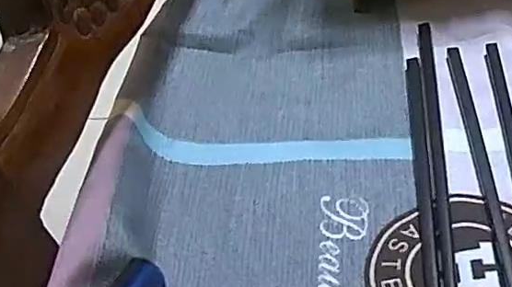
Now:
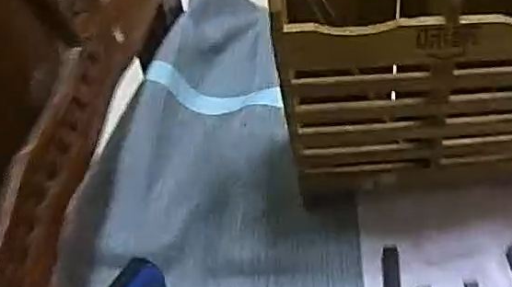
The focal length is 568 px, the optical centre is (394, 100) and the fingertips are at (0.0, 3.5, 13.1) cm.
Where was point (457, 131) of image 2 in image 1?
out of view
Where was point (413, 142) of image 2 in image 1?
out of view
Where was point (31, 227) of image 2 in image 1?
out of view
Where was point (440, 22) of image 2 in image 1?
out of view
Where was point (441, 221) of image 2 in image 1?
[465, 12]
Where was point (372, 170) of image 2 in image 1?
out of view
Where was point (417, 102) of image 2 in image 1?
out of view
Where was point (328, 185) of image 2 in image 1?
out of view
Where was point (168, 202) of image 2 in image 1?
[241, 8]
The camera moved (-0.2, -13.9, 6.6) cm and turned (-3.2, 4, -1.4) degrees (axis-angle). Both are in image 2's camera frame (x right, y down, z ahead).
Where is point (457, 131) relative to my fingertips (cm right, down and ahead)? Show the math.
In image 1: out of view, so can't triangulate
Estimated depth ≈ 26.8 cm
Right of the camera = (x − centre x) × depth ÷ focal length = (457 − 394) × 26.8 ÷ 568 = 3.0 cm
Down from the camera = (y − centre y) × depth ÷ focal length = (131 − 100) × 26.8 ÷ 568 = 1.5 cm
From the fingertips = (right, down, depth) − fingertips = (3.0, 1.5, 26.8) − (0.0, 3.5, 13.1) = (3.0, -2.0, 13.7) cm
If I closed now, would that point be between the fingertips? no
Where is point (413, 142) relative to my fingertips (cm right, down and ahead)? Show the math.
In image 1: out of view, so can't triangulate
Estimated depth ≈ 27.5 cm
Right of the camera = (x − centre x) × depth ÷ focal length = (413 − 394) × 27.5 ÷ 568 = 0.9 cm
Down from the camera = (y − centre y) × depth ÷ focal length = (142 − 100) × 27.5 ÷ 568 = 2.0 cm
From the fingertips = (right, down, depth) − fingertips = (0.9, 2.0, 27.5) − (0.0, 3.5, 13.1) = (0.9, -1.5, 14.4) cm
If I closed now, would that point be between the fingertips? no
